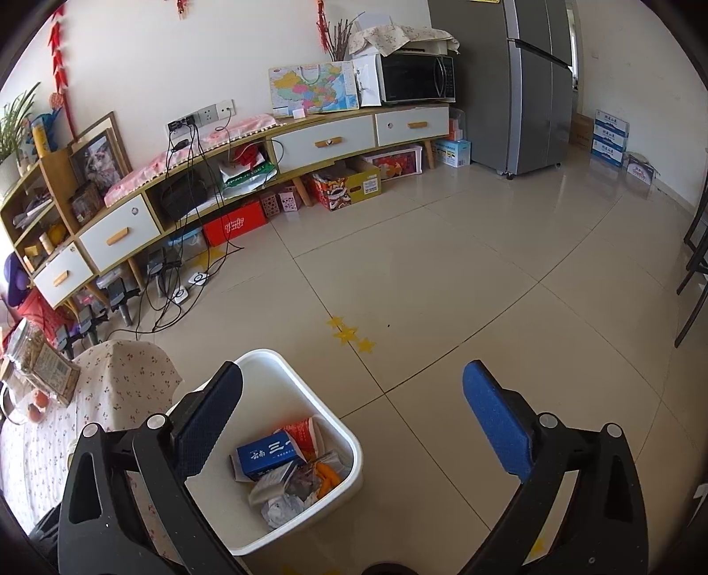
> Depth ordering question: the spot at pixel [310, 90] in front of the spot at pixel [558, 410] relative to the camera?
no
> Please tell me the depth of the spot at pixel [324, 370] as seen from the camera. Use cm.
It's about 62 cm away.
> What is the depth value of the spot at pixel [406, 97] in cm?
I'd say 101 cm.
